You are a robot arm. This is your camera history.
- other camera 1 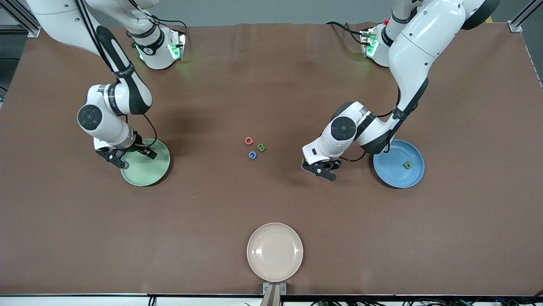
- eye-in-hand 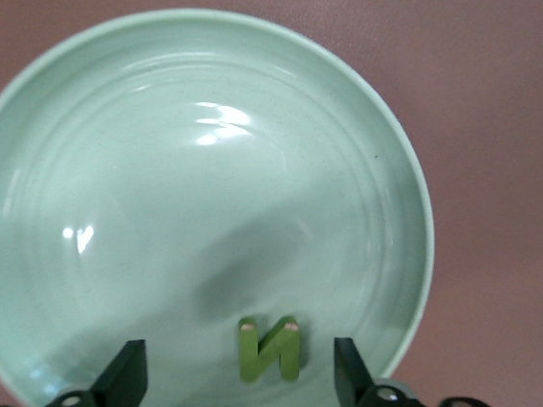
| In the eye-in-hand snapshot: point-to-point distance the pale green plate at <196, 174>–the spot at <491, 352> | 0.185 meters. |
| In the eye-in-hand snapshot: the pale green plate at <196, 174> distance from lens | 0.168 meters. |
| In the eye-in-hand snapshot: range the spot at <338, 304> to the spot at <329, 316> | 0.008 meters. |
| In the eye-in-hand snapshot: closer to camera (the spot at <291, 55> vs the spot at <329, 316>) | The spot at <291, 55>. |
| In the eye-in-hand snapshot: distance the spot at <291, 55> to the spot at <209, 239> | 0.088 meters. |
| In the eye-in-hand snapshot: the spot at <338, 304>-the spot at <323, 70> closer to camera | The spot at <323, 70>. |
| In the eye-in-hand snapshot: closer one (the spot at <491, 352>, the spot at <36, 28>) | The spot at <36, 28>. |
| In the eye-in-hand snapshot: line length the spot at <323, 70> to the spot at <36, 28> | 0.123 meters. |
